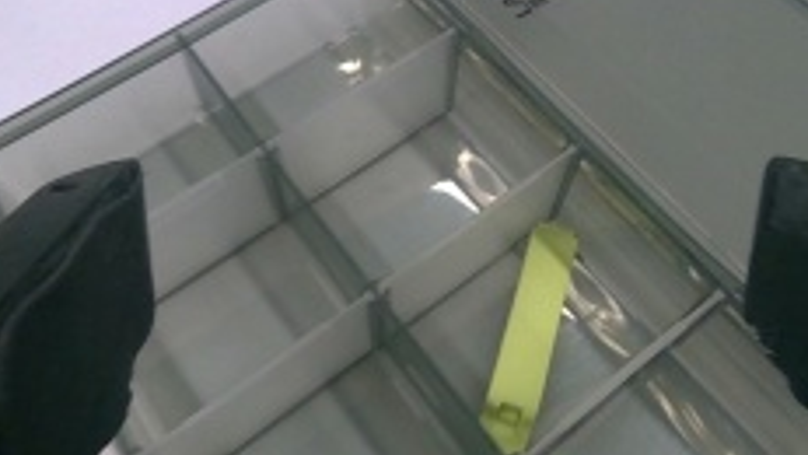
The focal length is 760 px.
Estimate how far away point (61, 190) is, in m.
0.087
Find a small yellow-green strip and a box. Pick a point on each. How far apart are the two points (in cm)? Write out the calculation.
Small yellow-green strip: pixel (522, 365), depth ≈ 20.1 cm
Box: pixel (589, 40), depth ≈ 25.2 cm
Difference across the image ≈ 9.9 cm
Depth difference = 25.2 - 20.1 = 5.1 cm
Straight-line distance = √(difference across the image² + depth difference²) = √(9.9² + 5.1²) = 11.1 cm
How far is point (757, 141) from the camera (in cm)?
23.6
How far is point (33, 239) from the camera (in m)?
0.075
